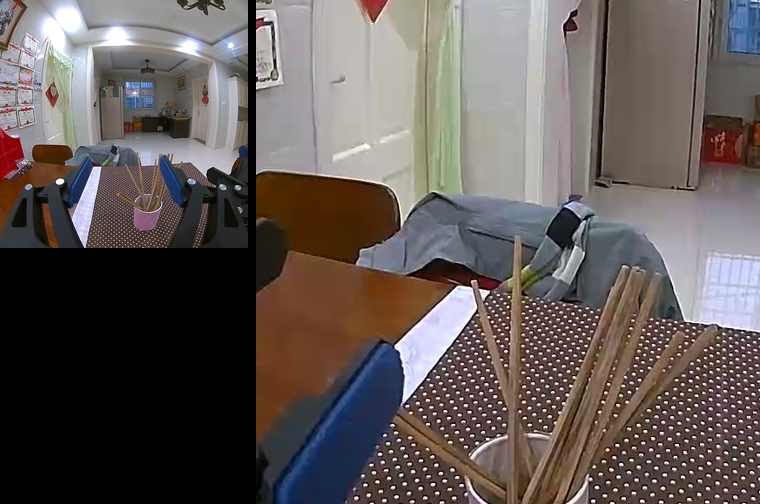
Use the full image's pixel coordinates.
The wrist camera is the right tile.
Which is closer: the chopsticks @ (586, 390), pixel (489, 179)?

Should be the chopsticks @ (586, 390).

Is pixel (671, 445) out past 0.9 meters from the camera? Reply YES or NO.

NO

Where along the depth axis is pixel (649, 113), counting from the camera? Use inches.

It's roughly 130.9 inches from the lens.

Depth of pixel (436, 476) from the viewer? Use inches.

That's 17.4 inches.

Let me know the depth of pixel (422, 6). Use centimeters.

209.9 centimeters from the camera.

